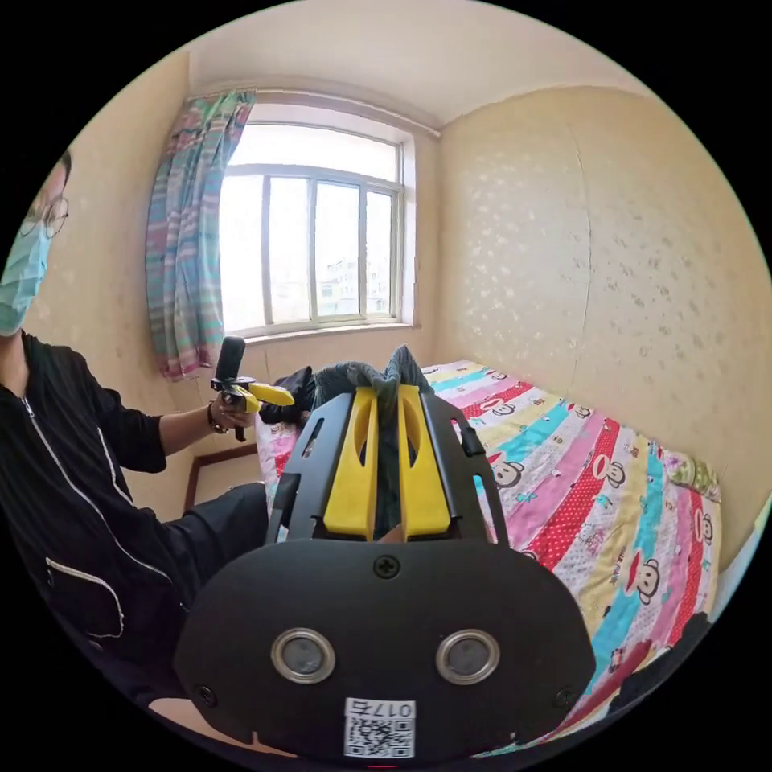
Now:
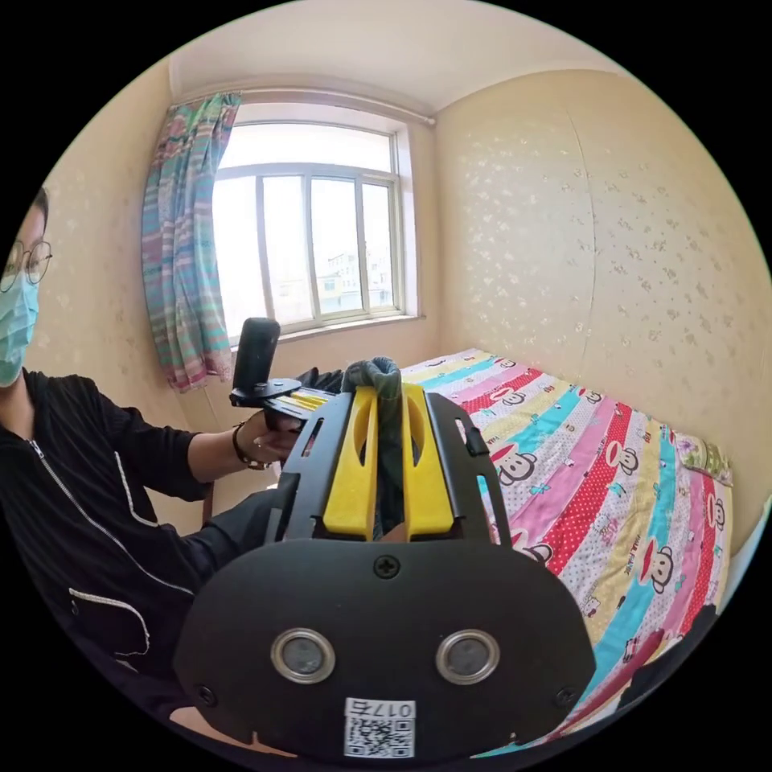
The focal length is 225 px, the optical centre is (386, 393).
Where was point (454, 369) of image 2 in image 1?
[447, 378]
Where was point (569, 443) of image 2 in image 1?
[557, 454]
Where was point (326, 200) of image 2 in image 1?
[330, 205]
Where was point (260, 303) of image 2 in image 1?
[259, 302]
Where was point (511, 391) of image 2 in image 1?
[501, 402]
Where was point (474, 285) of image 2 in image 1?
[470, 298]
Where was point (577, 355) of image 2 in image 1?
[568, 370]
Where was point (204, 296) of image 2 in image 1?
[204, 288]
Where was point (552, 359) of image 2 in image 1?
[543, 372]
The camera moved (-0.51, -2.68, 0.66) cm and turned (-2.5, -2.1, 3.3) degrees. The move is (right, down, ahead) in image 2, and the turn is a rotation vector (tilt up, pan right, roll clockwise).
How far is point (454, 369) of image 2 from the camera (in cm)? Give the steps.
In image 1: (447, 378)
Lens distortion: small
With the camera's turn undone = (447, 378) rotated by (2.5, 2.1, -3.3) degrees = (455, 364)
Shift in y = 364 - 369 = -5 px, too small to triangulate
Depth by eye ≈ 142.5 cm
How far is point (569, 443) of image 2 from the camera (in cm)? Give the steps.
In image 1: (557, 454)
Lens distortion: too large to triangulate
Depth by eye ≈ 71.9 cm
